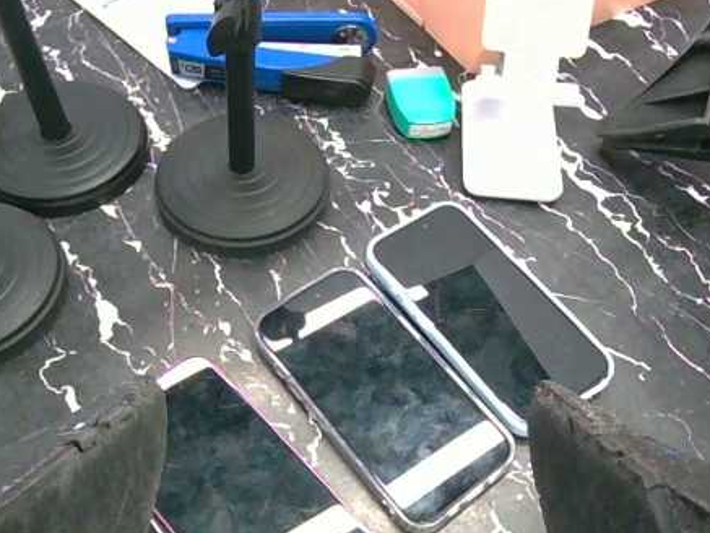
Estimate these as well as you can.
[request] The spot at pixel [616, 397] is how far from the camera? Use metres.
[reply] 0.392
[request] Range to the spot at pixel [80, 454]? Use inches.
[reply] 4.0
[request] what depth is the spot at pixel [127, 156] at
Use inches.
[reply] 17.9
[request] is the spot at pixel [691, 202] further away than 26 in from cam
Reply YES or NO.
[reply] NO
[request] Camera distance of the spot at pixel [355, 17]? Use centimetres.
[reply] 51.9
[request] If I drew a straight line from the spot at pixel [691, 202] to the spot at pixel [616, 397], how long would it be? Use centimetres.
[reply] 16.9
